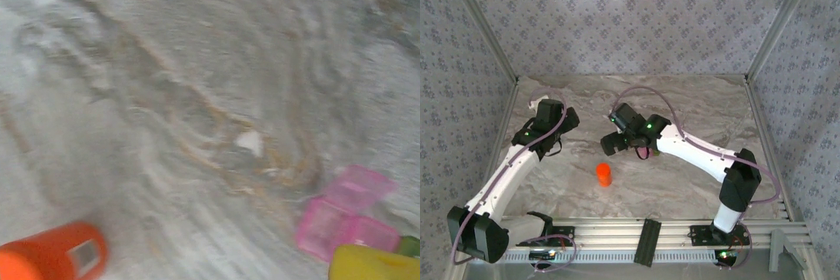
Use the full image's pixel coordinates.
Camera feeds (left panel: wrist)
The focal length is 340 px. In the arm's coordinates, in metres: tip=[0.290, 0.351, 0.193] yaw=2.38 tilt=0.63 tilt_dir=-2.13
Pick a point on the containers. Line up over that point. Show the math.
Containers: at (344, 215)
Where the gripper would land: (196, 219)
Error right in the image ≈ 0.105 m
Error up in the image ≈ 0.001 m
Image right, in the arm's axes = (cos(yaw), sin(yaw)) = (cos(2.38), sin(2.38)) = (-0.724, 0.690)
Image up, in the arm's axes = (-sin(yaw), cos(yaw)) = (-0.690, -0.724)
Move = error right × image right + error up × image up = 0.105 × (-0.724, 0.690) + 0.001 × (-0.690, -0.724) = (-0.077, 0.072) m
New position = tip + move = (0.290, 0.351) + (-0.077, 0.072) = (0.213, 0.423) m
Distance to move = √((-0.077)² + 0.072²) = 0.105 m
Lined up already (within 0.02 m)? 0.105 ≥ 0.02, so no
